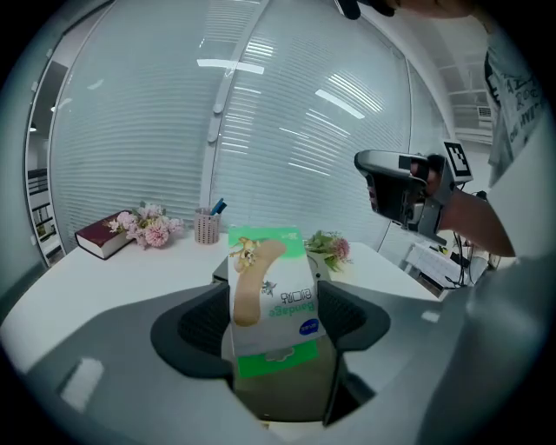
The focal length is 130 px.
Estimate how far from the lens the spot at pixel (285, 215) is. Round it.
55 cm.
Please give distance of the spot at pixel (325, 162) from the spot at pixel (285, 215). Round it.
29 cm.
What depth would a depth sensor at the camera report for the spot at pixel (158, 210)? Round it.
30 cm.
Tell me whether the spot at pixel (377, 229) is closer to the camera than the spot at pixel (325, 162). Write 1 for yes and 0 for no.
0
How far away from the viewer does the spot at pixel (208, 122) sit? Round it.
34 cm.
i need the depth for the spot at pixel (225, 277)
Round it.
21 cm.
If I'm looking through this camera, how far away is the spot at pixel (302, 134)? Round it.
45 cm.
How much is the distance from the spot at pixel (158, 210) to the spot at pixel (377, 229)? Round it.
115 cm.
